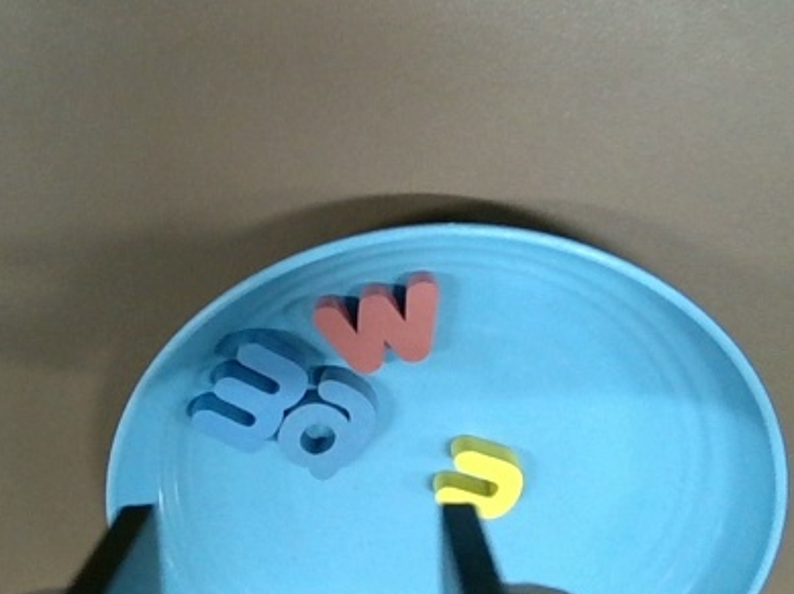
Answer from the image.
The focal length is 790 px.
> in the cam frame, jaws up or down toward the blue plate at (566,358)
up
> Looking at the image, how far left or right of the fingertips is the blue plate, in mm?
74 mm to the right
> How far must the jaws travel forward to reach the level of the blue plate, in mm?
68 mm
